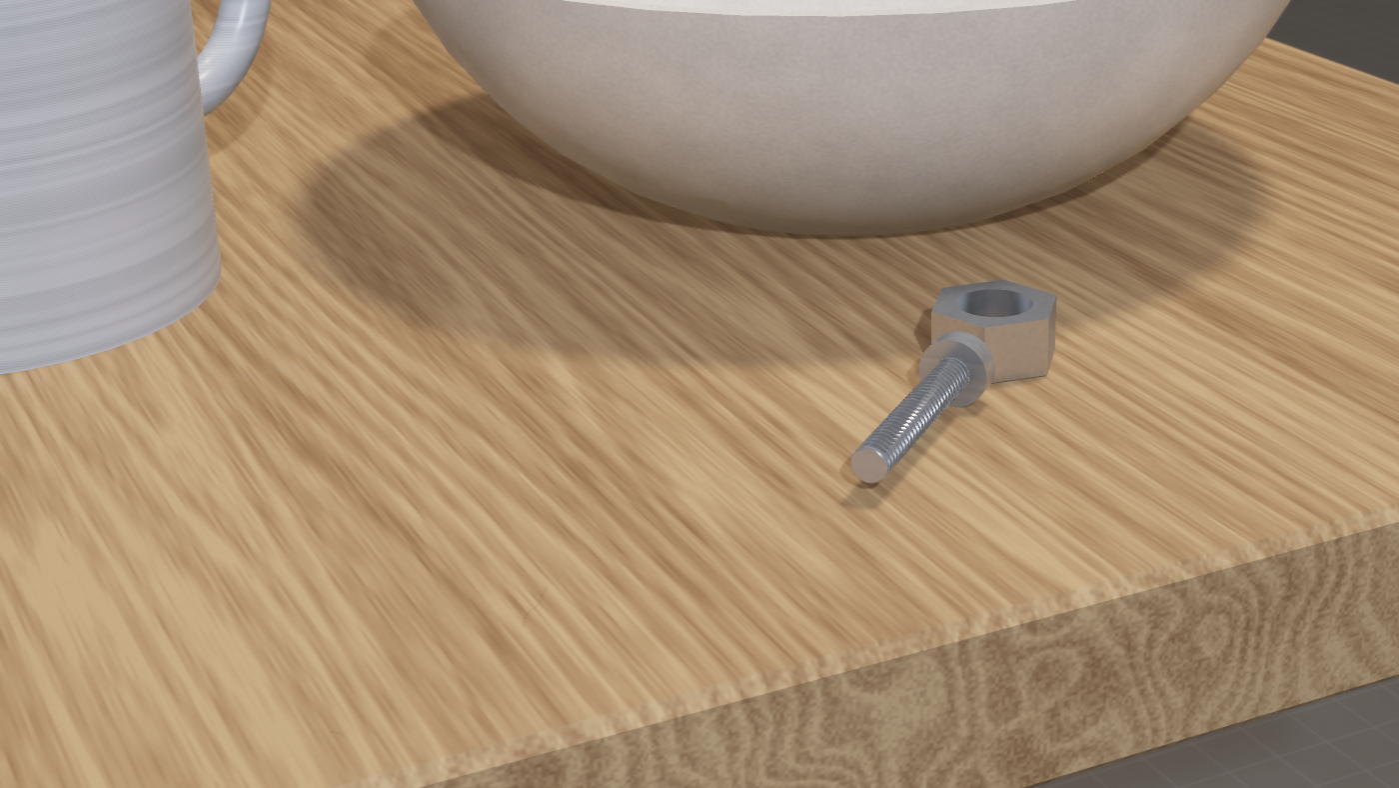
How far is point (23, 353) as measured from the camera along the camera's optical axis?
406 millimetres

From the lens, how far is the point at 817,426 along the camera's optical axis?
0.376m

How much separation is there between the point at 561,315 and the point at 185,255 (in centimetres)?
6.8

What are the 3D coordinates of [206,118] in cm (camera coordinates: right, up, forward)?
(-11.2, 6.3, 54.3)

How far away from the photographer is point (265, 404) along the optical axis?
15.40 inches

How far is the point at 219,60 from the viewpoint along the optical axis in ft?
1.556

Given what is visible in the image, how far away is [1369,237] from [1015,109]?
0.278 feet

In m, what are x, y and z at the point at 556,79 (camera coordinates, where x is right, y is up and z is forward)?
(-0.025, 0.055, 0.421)

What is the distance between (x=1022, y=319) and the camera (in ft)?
1.271

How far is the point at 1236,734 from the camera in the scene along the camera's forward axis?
5.143 feet

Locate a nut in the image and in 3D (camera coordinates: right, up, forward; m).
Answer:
(1002, 324), at (0.049, 0.011, 0.386)

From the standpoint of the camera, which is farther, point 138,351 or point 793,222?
point 793,222

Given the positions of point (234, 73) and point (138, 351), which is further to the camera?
point (234, 73)

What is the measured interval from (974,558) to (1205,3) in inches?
5.00

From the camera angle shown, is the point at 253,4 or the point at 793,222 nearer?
the point at 793,222

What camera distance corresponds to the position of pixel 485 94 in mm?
554

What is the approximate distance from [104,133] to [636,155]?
93mm

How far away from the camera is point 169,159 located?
0.419m
